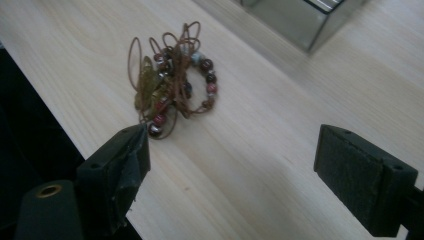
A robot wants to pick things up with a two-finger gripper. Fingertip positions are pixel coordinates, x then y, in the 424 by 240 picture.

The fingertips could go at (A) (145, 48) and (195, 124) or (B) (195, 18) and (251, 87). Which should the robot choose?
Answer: A

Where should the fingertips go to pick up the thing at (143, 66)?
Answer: [[154, 39], [194, 145]]

